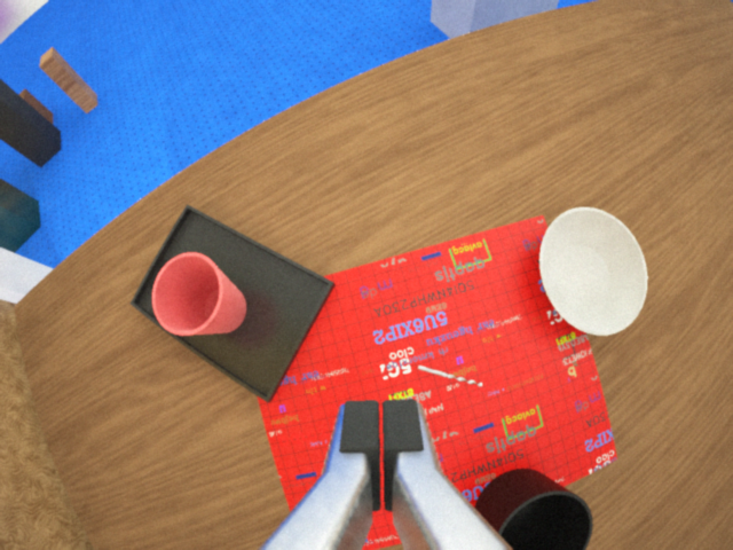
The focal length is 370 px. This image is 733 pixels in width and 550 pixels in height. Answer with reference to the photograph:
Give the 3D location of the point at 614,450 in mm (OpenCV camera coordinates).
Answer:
(260, 185, 303)

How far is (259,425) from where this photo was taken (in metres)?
0.337

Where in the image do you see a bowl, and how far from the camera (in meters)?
(593, 270), 0.349 meters

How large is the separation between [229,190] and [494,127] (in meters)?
0.318

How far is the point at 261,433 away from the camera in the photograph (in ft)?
1.097

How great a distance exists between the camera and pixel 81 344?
1.207ft

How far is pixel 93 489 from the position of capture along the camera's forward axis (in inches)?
12.64

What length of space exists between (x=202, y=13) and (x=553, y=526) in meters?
2.400

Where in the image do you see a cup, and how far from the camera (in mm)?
(196, 297), 347 mm

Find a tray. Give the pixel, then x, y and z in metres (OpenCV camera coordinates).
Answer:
[266, 292], at (-0.100, 0.018, 0.365)

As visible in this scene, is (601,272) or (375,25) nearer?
(601,272)

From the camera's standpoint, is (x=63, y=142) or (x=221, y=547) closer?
(x=221, y=547)

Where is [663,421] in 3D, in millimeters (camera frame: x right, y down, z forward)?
(334, 164, 305)

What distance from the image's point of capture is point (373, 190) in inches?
15.36

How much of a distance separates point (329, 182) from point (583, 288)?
0.294 meters

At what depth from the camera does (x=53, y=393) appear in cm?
35.4

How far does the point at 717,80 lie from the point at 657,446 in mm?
675

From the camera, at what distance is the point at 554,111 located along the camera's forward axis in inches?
16.00

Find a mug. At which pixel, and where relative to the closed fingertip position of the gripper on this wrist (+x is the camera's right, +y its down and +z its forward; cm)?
[540,517], offset (16.8, 19.7, 19.3)

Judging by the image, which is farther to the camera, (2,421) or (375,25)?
(375,25)

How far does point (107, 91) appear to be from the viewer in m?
1.489
